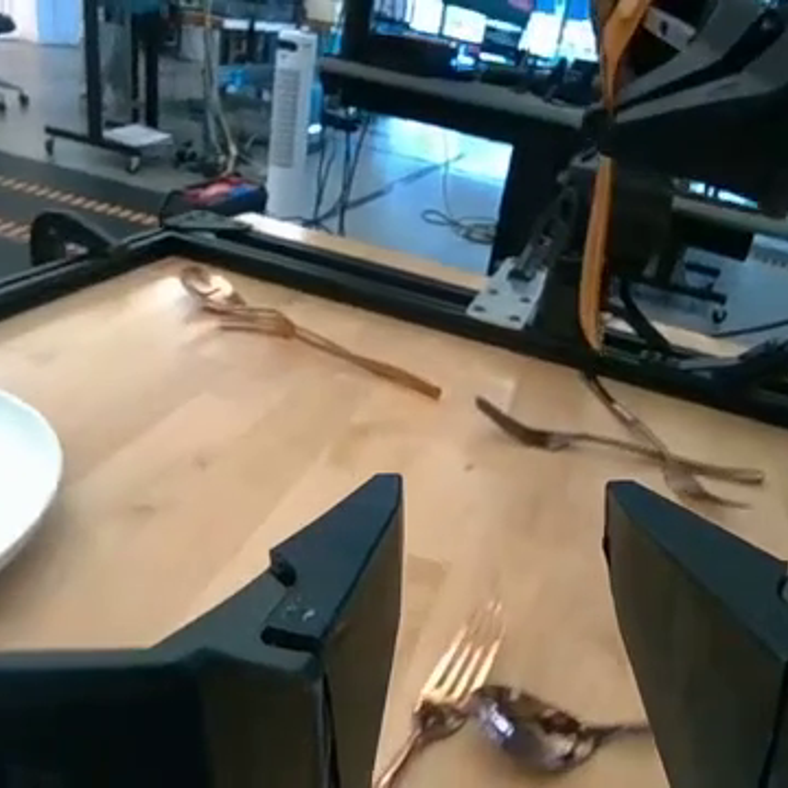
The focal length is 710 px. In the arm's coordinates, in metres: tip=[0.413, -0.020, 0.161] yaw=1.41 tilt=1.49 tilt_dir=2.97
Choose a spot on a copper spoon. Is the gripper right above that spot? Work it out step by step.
Copper spoon: at (532, 729)
Where the gripper would land: below the picture
Error right in the picture ≈ 0.053 m
Error up in the picture ≈ 0.104 m
Picture right, in the arm's axes = (cos(yaw), sin(yaw)) = (cos(1.41), sin(1.41)) = (0.160, 0.987)
Picture up, in the arm's axes = (-sin(yaw), cos(yaw)) = (-0.987, 0.160)
Move = error right · picture right + error up · picture up = 0.053 · (0.160, 0.987) + 0.104 · (-0.987, 0.160) = (-0.094, 0.069) m
Target = tip + move = (0.413, -0.020) + (-0.094, 0.069) = (0.319, 0.049) m
Length of the move = √((-0.094)² + 0.069²) = 0.117 m
Lined up (within 0.02 m)? 0.117 ≥ 0.02, so no
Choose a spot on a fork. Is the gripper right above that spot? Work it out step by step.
Fork: at (469, 657)
Where the gripper would land: below the picture
Error right in the picture ≈ 0.028 m
Error up in the picture ≈ 0.136 m
Picture right, in the arm's axes = (cos(yaw), sin(yaw)) = (cos(1.41), sin(1.41)) = (0.160, 0.987)
Picture up, in the arm's axes = (-sin(yaw), cos(yaw)) = (-0.987, 0.160)
Move = error right · picture right + error up · picture up = 0.028 · (0.160, 0.987) + 0.136 · (-0.987, 0.160) = (-0.130, 0.049) m
Target = tip + move = (0.413, -0.020) + (-0.130, 0.049) = (0.283, 0.029) m
Length of the move = √((-0.130)² + 0.049²) = 0.139 m
Lined up (within 0.02 m)? 0.139 ≥ 0.02, so no
